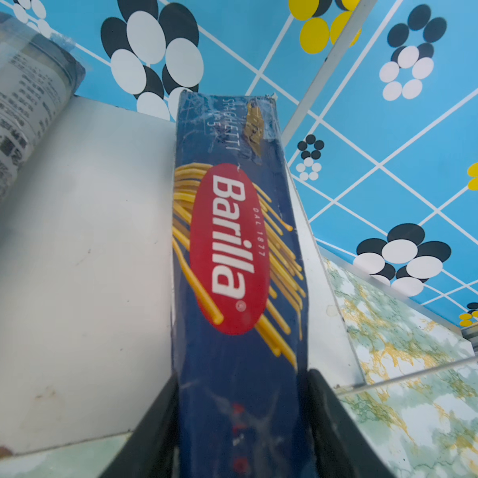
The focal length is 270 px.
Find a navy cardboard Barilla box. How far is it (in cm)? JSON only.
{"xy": [238, 332], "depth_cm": 8.6}
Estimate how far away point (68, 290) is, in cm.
12.1
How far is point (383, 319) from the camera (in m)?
0.44
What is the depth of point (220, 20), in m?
0.32
